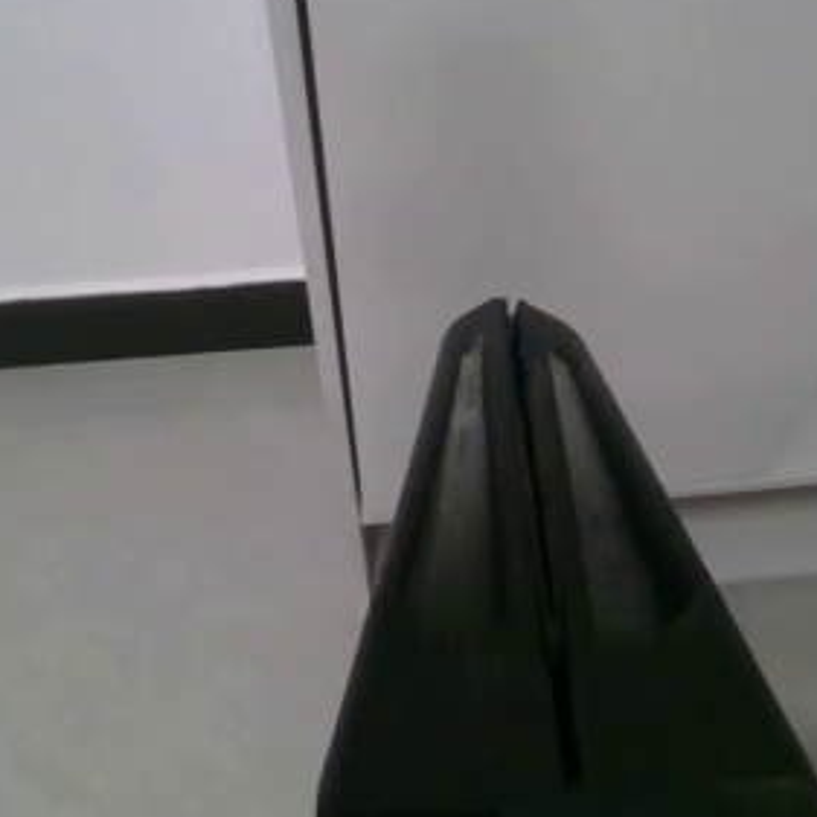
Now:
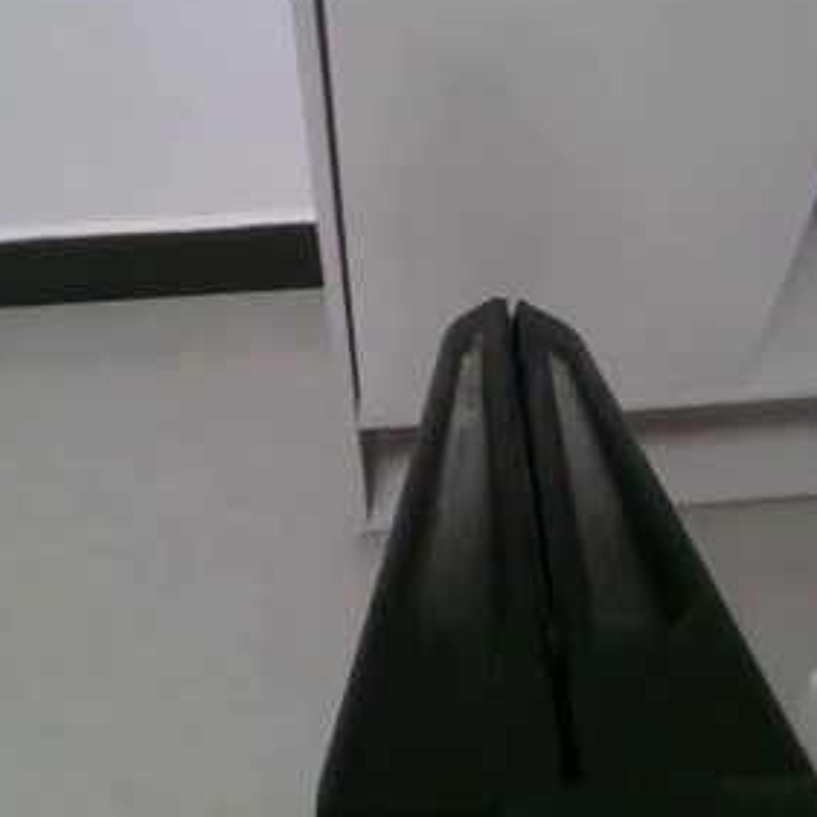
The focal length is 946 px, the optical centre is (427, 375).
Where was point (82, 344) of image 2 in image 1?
[65, 410]
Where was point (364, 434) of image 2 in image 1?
[365, 526]
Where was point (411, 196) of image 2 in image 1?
[411, 300]
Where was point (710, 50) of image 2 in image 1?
[748, 145]
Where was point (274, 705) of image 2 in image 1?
[268, 815]
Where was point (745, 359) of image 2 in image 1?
[775, 449]
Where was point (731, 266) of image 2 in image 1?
[763, 360]
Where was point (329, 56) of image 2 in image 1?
[318, 160]
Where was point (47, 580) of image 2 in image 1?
[26, 674]
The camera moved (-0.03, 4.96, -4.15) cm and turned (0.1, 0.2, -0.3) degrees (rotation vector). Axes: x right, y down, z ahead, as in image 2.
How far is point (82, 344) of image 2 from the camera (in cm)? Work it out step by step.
Same point in image 1: (65, 410)
Lens distortion: small
Without the rotation = (65, 410) rotated by (-0.1, -0.2, 0.3) degrees = (61, 410)
Parallax in y = 410 - 344 = 66 px
Pixels from centre = 410 - 375 = 35 px
Depth = (focal length * move down - pixels from centre * move ahead) / parallax = (946 * 4.96 - 35 * (-4.15)) / 66 = (4692.16 - (-145.25)) / 66 = 4837.41 / 66 = 73.3 cm
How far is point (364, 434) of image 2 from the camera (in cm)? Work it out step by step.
Same point in image 1: (365, 526)
Lens distortion: small
Without the rotation = (365, 526) rotated by (-0.1, -0.2, 0.3) degrees = (361, 527)
Parallax in y = 527 - 434 = 93 px
Pixels from centre = 527 - 375 = 152 px
Depth = (focal length * move down - pixels from centre * move ahead) / parallax = (946 * 4.96 - 152 * (-4.15)) / 93 = (4692.16 - (-630.8)) / 93 = 5322.96 / 93 = 57.2 cm
